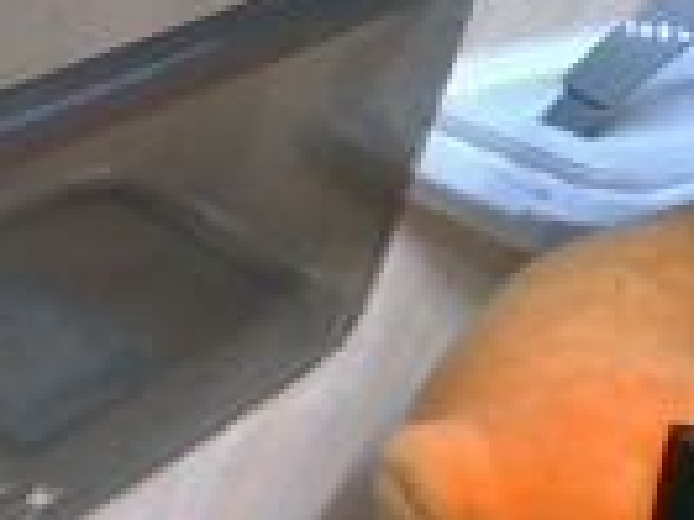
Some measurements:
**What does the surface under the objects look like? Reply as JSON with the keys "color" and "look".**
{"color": "light beige", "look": "wood grain"}

**How far is the bin located at <65, 270> away from the plush located at <570, 506>?**
Approx. 102 millimeters.

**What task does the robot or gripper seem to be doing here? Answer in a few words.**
Possibly handling a soft toy

**From where the camera sits, does the bin located at <65, 270> lie nearer than the spot at pixel <396, 380>? (Y/N)**
Y.

**Is the spot at pixel <333, 139> further back in the scene than the spot at pixel <433, 396>? (Y/N)**
Y.

**Along the viewing direction, how far away is the plush located at <570, 506>?**
Approx. 196 millimeters.

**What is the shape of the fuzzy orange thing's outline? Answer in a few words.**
Rounded, with a small bump

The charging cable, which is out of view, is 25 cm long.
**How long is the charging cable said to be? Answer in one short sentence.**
The charging cable is 25 cm long.

